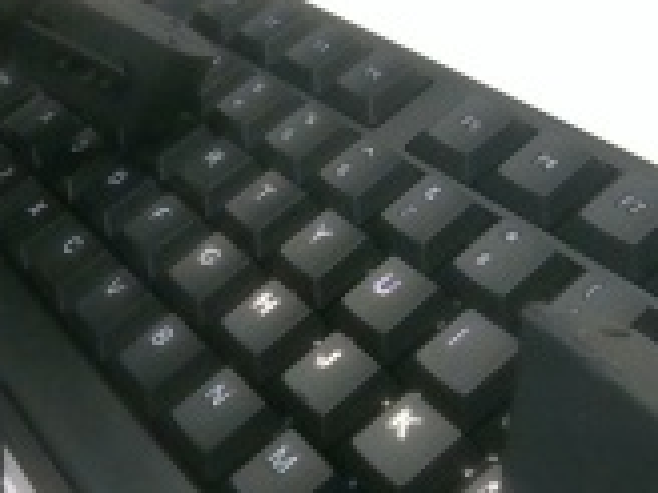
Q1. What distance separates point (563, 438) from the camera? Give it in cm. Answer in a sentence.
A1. Seen from the camera, point (563, 438) lies at a depth of 8.7 cm.

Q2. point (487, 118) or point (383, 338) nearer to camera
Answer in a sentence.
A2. Comparing point (487, 118) and point (383, 338), the smaller distance from the camera belongs to point (383, 338).

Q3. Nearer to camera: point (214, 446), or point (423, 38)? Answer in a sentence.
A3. When point (214, 446) and point (423, 38) are compared by distance to the camera, the closer is point (214, 446).

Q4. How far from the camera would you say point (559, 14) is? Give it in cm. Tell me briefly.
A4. The camera depth at point (559, 14) is 24.6 cm.

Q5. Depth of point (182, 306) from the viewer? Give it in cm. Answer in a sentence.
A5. From the viewpoint of this photo, point (182, 306) is 17.8 cm away.

